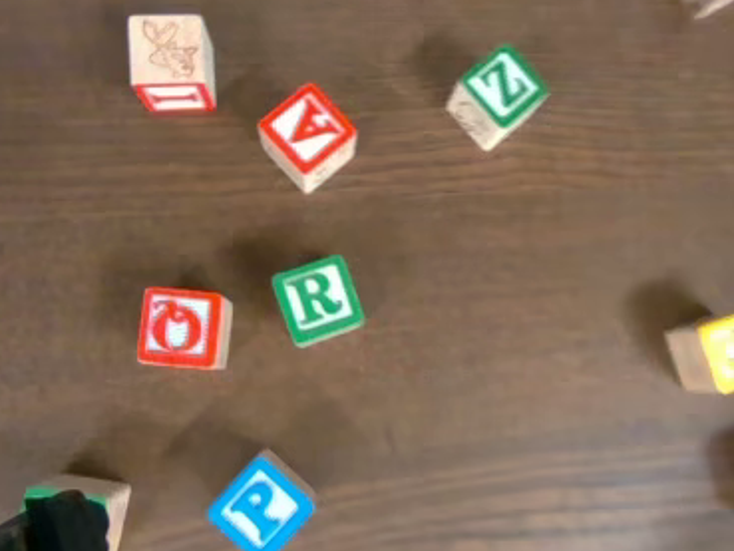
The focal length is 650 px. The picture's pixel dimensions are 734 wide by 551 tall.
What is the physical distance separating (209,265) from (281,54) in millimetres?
106

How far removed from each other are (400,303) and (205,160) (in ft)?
0.36

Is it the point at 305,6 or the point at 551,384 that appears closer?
the point at 551,384

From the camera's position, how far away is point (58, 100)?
304 mm

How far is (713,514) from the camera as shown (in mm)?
293

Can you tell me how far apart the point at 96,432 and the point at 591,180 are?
25.6 cm

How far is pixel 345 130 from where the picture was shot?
10.91 inches

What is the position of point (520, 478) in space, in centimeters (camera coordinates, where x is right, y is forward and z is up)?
(7.1, 29.0, -9.4)

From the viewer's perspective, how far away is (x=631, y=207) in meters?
0.31

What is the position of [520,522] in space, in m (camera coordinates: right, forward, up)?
(0.070, 0.287, -0.113)

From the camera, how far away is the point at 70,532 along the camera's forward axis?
84 mm

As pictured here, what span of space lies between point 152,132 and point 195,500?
165mm

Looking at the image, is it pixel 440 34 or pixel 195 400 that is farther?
pixel 440 34

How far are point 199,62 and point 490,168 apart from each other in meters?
0.14

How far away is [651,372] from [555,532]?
0.09 m

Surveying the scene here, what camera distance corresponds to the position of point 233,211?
301mm

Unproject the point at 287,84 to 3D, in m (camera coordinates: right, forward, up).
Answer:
(-0.037, 0.312, 0.090)

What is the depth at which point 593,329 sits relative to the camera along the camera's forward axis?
30.3 cm

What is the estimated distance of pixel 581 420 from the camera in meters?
0.30

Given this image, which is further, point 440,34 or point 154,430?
point 440,34

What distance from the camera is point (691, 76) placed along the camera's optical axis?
12.85 inches
